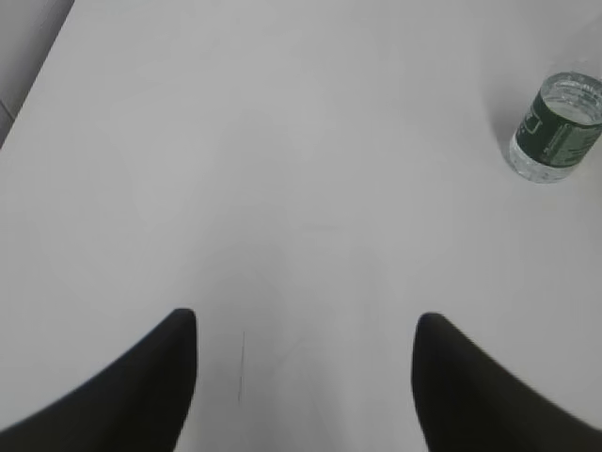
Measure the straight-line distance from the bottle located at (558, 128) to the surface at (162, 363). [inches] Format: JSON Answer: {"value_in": 14.7}
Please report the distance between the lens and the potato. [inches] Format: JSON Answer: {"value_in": null}
